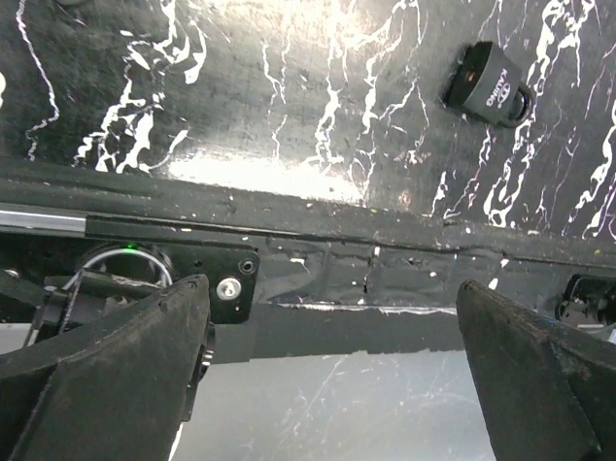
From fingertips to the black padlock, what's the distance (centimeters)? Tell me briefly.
Measured from the fingertips, the black padlock is 27.7 cm away.
